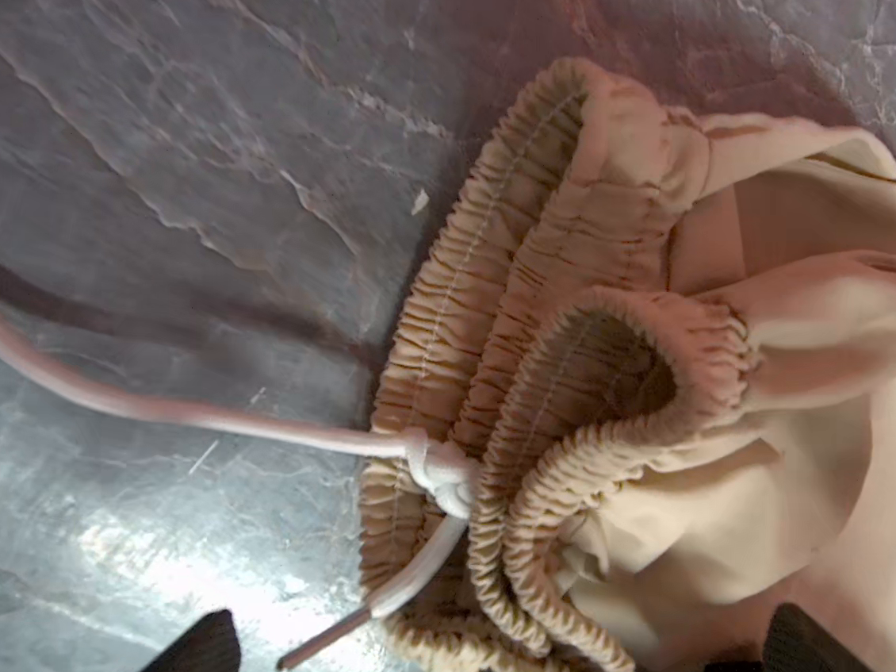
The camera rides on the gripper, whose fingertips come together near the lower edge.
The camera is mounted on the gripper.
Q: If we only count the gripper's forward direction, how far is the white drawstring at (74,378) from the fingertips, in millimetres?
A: Looks like 36mm.
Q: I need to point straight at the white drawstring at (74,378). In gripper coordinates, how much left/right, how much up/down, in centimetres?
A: Move the gripper 8.8cm to the left and 2.9cm up.
